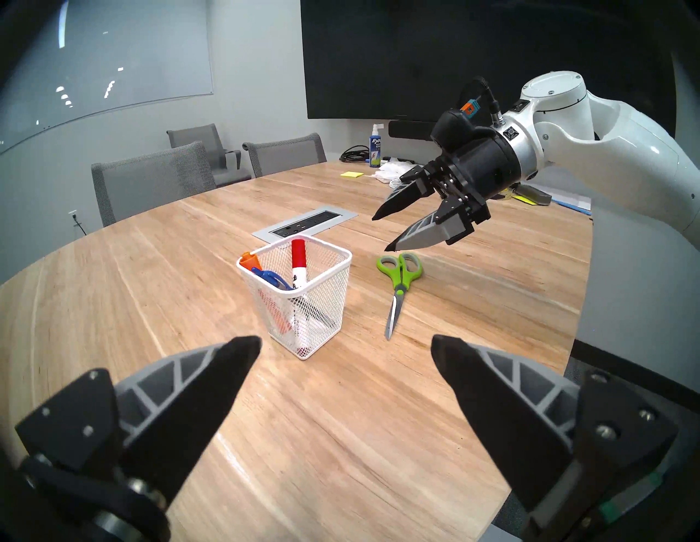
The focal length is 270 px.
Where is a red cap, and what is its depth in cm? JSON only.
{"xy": [297, 243], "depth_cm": 32.2}
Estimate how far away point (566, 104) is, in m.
0.227
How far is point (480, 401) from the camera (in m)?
0.079
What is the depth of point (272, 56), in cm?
158.8
